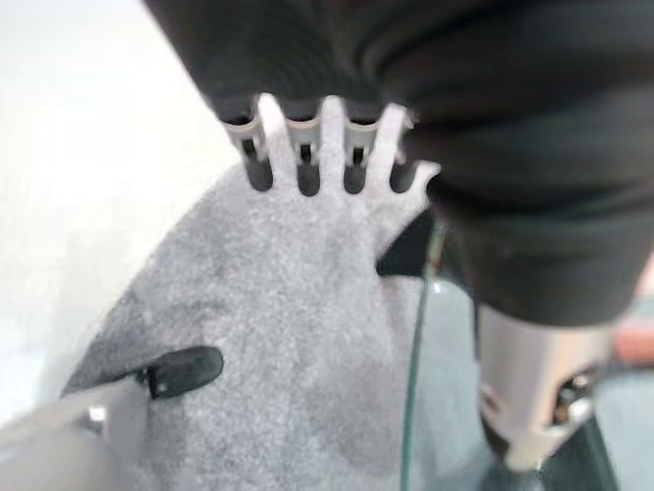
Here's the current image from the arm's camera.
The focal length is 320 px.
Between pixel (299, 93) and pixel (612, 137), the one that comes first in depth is pixel (612, 137).
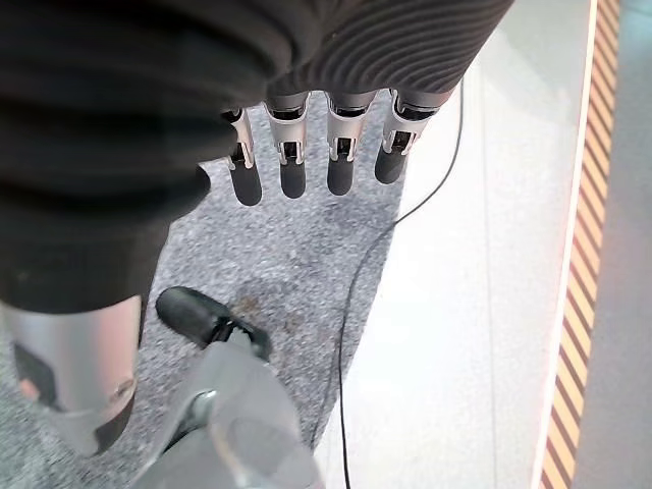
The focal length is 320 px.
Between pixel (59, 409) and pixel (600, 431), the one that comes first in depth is pixel (59, 409).
